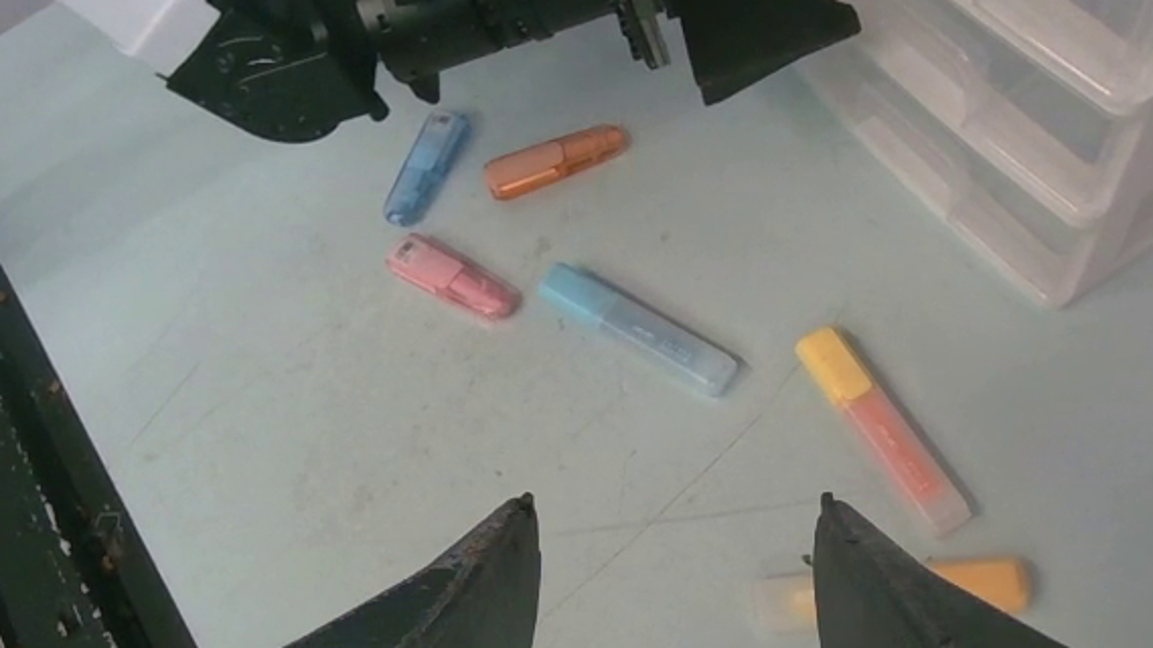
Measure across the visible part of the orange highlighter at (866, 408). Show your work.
Actual span ≈ 11.4 cm
Edges: (811, 335), (956, 527)
Apparent span = √((956 − 811)² + (527 − 335)²) = 241 px
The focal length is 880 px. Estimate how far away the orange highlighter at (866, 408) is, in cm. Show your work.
Depth = focal length × actual span ÷ apparent span = 880 × 11.4 ÷ 241 = 41.6 cm
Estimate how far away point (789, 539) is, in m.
0.403
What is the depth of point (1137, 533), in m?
0.379
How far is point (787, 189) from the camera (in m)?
0.490
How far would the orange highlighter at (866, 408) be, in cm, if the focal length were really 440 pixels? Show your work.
Depth = focal length × actual span ÷ apparent span = 440 × 11.4 ÷ 241 = 20.8 cm
